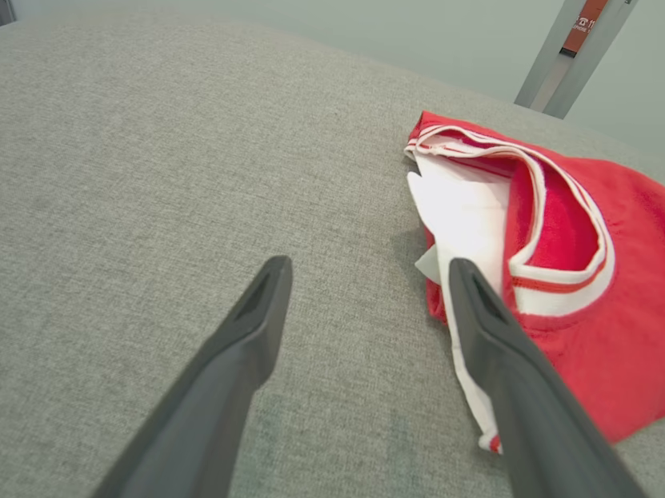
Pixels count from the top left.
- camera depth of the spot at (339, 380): 152 mm
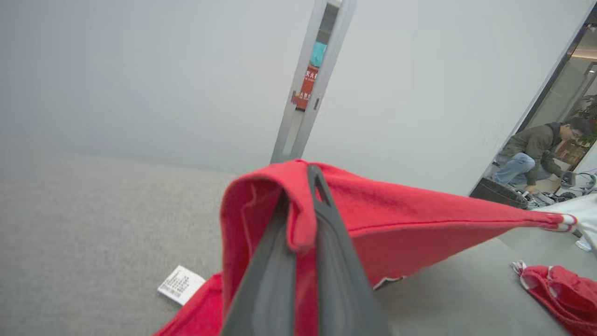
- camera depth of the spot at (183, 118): 594 mm
